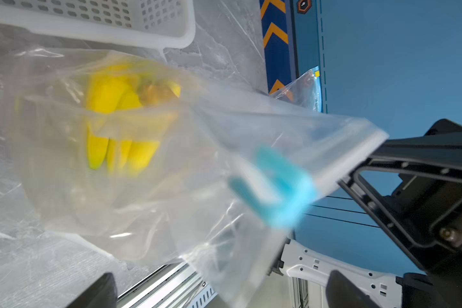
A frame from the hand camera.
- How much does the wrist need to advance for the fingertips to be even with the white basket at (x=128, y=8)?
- approximately 0.351 m
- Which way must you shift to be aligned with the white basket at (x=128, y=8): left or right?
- left
